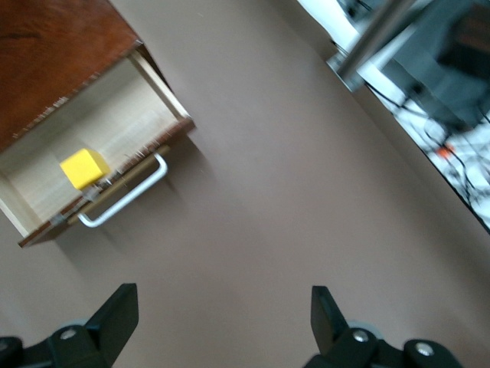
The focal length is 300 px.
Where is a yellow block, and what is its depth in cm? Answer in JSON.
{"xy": [86, 166], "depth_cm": 46.5}
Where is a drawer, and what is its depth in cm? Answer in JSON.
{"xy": [126, 116], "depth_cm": 51.9}
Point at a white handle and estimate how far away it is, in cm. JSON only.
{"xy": [161, 172], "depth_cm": 49.3}
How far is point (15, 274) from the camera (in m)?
0.617
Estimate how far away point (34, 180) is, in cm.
50.6
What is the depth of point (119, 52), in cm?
43.5
